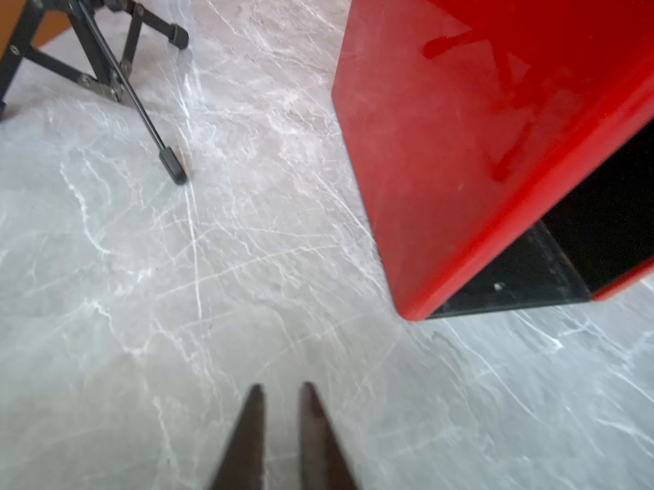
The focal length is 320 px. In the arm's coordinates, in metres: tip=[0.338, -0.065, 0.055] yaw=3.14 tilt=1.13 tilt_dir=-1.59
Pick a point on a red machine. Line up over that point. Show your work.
Red machine: at (518, 55)
Where the gripper would land: (279, 421)
Offset right in the image ≈ 0.058 m
Offset up in the image ≈ 0.063 m
Image right, in the arm's axes = (cos(yaw), sin(yaw)) = (cos(3.14), sin(3.14)) = (-1.000, 0.002)
Image up, in the arm's axes = (-sin(yaw), cos(yaw)) = (-0.002, -1.000)
Move = offset right × image right + offset up × image up = 0.058 × (-1.000, 0.002) + 0.063 × (-0.002, -1.000) = (-0.058, -0.063) m
Target = tip + move = (0.338, -0.065) + (-0.058, -0.063) = (0.280, -0.128) m
Distance to move = √((-0.058)² + (-0.063)²) = 0.086 m
Lined up already (within 0.02 m)? 0.086 ≥ 0.02, so no
